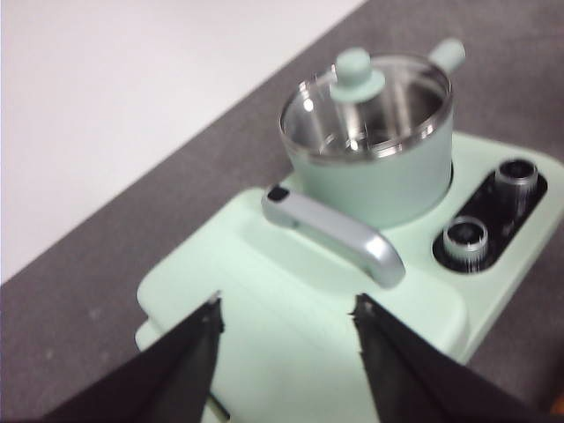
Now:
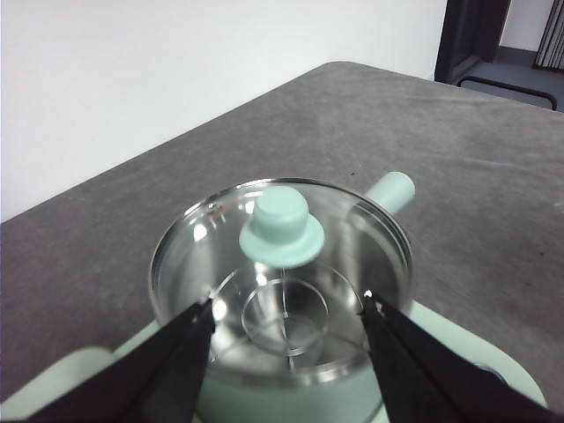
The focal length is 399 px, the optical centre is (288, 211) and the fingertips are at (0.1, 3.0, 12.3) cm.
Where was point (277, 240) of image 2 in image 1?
[353, 83]
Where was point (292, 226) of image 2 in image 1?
[361, 71]
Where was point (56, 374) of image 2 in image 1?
[237, 207]
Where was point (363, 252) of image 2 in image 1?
[414, 99]
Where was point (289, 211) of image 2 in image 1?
[358, 61]
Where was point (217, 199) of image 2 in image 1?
[314, 82]
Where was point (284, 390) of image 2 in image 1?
[368, 163]
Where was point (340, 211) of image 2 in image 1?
[397, 74]
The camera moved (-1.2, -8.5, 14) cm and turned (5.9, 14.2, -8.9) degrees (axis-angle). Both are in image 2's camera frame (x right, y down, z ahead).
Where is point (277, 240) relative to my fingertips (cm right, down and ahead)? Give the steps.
In image 1: (353, 83)
Lens distortion: small
Corrected for the turn = (353, 83) rotated by (-5.9, -14.2, 8.9) degrees = (269, 132)
Shift in y = 132 - 240 = -108 px
Pixels from centre = 132 - 211 = -79 px
Depth = (focal length * move down - pixels from centre * move ahead) / shift = (399 * (-8.5) - (-79) * 14) / (-108) = (-3391.5 - (-1106)) / (-108) = -2285.5 / (-108) = 21.2 cm
Right of the camera = (x - centre x) * depth / focal length = (277 - 288) * 21.2 / 399 = -0.6 cm
Down from the camera = (y - centre y) * depth / focal length = (240 - 211) * 21.2 / 399 = 1.5 cm
Offset = (right, down, depth) - fingertips = (-0.6, 1.5, 21.2) - (0.1, 3.0, 12.3) = (-0.7, -1.5, 8.9) cm
Would closing now pinch that exact spot? no
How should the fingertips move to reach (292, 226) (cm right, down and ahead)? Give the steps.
In image 1: (361, 71)
Lens distortion: small
Corrected for the turn = (361, 71) rotated by (-5.9, -14.2, 8.9) degrees = (278, 123)
Shift in y = 123 - 226 = -103 px
Pixels from centre = 123 - 211 = -88 px
Depth = (focal length * move down - pixels from centre * move ahead) / shift = (399 * (-8.5) - (-88) * 14) / (-103) = (-3391.5 - (-1232)) / (-103) = -2159.5 / (-103) = 21.0 cm
Right of the camera = (x - centre x) * depth / focal length = (292 - 288) * 21.0 / 399 = 0.2 cm
Down from the camera = (y - centre y) * depth / focal length = (226 - 211) * 21.0 / 399 = 0.8 cm
Offset = (right, down, depth) - fingertips = (0.2, 0.8, 21.0) - (0.1, 3.0, 12.3) = (0.1, -2.2, 8.7) cm
Would closing now pinch that exact spot? no
